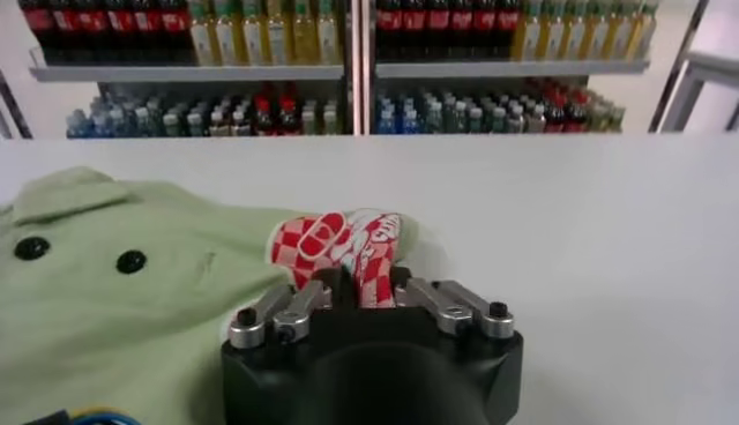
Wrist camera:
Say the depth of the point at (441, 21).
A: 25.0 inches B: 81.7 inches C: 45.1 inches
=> C
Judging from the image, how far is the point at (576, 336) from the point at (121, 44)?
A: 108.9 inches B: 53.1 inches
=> B
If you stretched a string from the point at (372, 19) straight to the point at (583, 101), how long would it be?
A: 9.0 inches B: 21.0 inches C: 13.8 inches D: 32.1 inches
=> D
